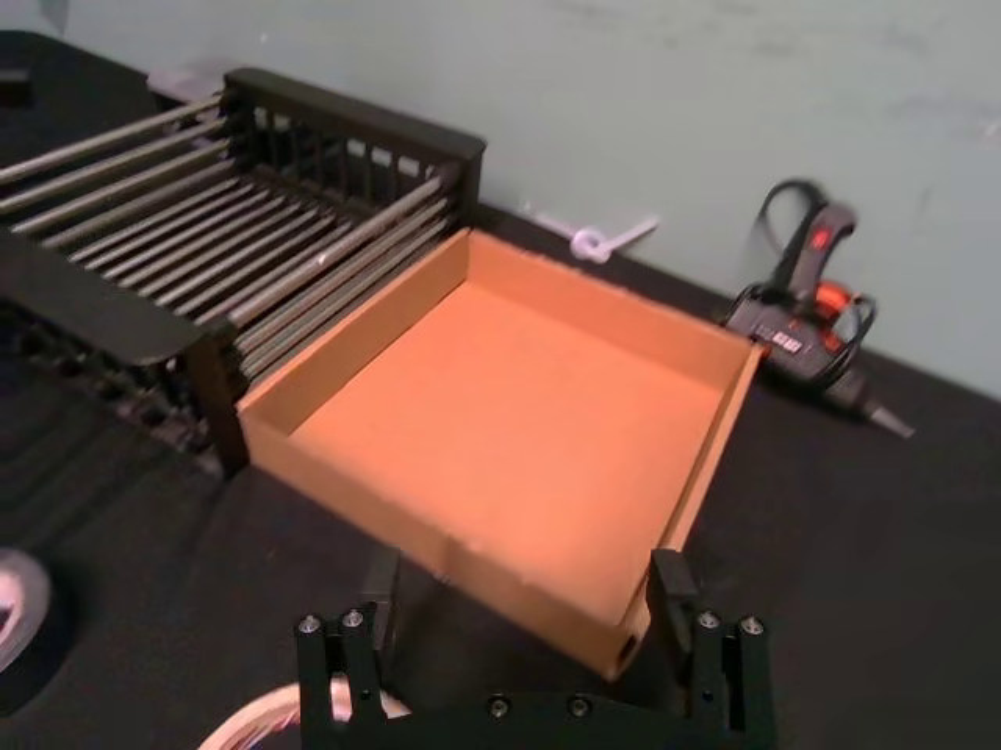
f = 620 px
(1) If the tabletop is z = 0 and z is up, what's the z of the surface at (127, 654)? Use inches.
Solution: The surface at (127, 654) is 0 in above the tabletop.
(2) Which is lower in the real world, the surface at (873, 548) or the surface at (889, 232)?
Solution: The one that's lower is the surface at (873, 548).
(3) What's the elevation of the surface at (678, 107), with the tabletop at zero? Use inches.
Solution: The surface at (678, 107) is 5 in above the tabletop.
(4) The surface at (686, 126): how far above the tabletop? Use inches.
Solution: Measured up from the tabletop, the surface at (686, 126) is at 4 in.
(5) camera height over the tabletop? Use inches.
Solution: The camera is 10 in above the tabletop.
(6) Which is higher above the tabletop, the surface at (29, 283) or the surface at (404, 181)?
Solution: The one that's higher is the surface at (29, 283).
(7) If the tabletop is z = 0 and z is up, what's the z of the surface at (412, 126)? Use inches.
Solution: Measured up from the tabletop, the surface at (412, 126) is at 3 in.
